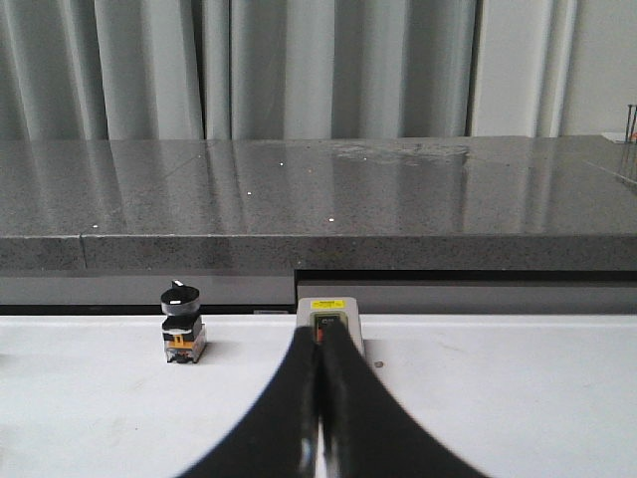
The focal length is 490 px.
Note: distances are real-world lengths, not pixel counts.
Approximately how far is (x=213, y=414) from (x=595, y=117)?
103.4cm

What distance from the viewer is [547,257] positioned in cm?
50.0

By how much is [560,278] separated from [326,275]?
250 mm

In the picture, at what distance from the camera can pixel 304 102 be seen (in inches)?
44.09

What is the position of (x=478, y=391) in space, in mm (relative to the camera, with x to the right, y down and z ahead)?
(138, 139, 418)

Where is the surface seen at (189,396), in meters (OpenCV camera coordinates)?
(-0.106, 0.143, 0.416)

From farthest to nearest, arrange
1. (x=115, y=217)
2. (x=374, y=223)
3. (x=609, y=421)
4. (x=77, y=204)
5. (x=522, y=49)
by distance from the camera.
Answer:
1. (x=522, y=49)
2. (x=77, y=204)
3. (x=115, y=217)
4. (x=374, y=223)
5. (x=609, y=421)

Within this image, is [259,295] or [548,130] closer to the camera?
[259,295]

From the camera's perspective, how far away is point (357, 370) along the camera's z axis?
89 mm

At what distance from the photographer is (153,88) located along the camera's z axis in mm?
1093

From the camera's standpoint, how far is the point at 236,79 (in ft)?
3.48

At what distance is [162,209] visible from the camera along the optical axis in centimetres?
60.5

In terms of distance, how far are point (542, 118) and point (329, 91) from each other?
18.27 inches

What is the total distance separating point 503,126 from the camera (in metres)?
1.09

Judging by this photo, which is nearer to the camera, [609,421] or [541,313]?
[609,421]

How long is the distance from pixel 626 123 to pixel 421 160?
540mm

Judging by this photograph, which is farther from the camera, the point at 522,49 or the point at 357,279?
the point at 522,49

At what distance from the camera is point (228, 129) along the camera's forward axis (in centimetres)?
111.5

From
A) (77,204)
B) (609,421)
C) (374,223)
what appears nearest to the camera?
(609,421)

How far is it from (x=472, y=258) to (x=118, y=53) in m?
0.90

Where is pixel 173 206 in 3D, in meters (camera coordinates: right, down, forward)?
(-0.179, -0.026, 0.619)

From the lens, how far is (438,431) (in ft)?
1.23

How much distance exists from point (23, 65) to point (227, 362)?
3.152 feet
